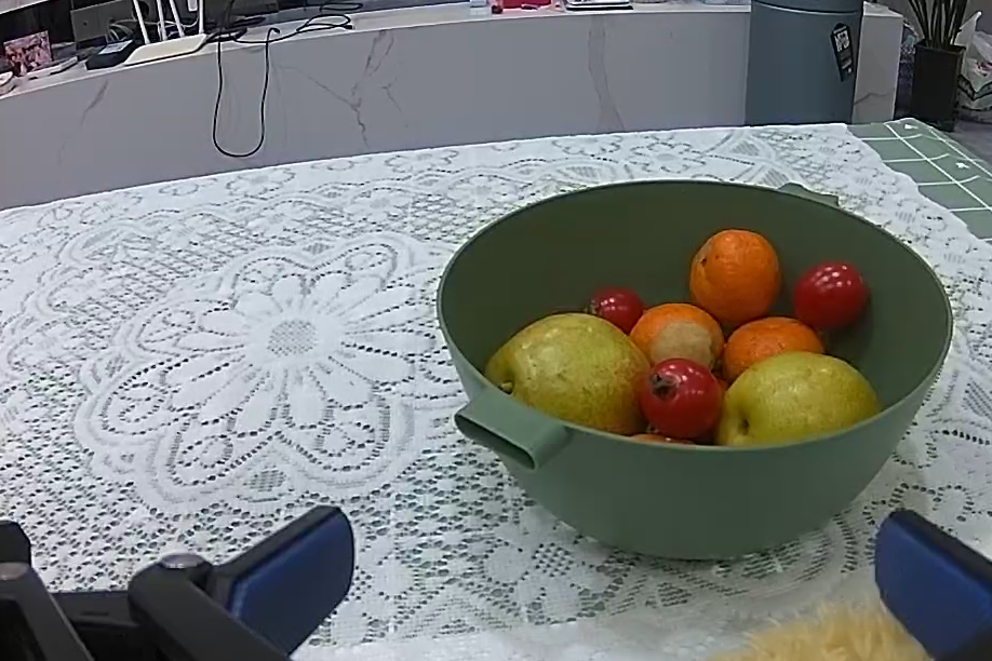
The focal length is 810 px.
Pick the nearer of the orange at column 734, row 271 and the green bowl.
the green bowl
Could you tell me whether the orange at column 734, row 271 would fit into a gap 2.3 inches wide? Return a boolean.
true
